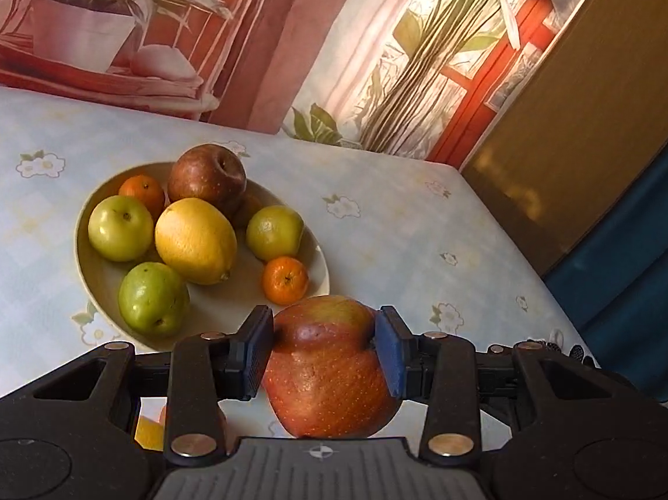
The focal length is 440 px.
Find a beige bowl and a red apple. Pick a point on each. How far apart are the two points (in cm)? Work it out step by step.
Beige bowl: at (221, 307), depth ≈ 30.8 cm
Red apple: at (209, 173), depth ≈ 32.0 cm
Offset across the image ≈ 9.9 cm
Depth offset = 32.0 - 30.8 = 1.2 cm
Total distance = √(offset across the image² + depth offset²) = √(9.9² + 1.2²) = 10.0 cm
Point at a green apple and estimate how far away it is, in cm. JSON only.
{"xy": [121, 225], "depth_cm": 27.0}
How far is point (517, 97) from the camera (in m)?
0.742
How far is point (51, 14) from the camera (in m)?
0.415
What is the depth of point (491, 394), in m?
0.091
